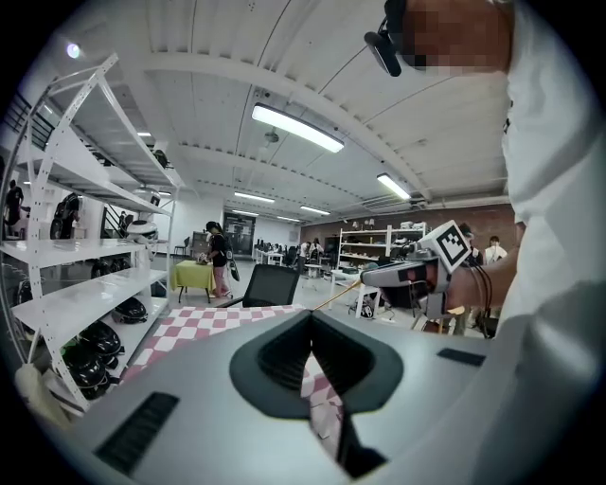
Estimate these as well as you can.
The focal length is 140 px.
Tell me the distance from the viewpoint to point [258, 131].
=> 6.2 ft
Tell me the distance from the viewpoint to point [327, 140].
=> 5.2 ft
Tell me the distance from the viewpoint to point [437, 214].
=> 9.7 ft
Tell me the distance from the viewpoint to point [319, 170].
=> 9.9 ft
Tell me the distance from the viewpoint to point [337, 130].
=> 5.8 ft
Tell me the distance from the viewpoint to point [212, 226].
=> 8.0 ft
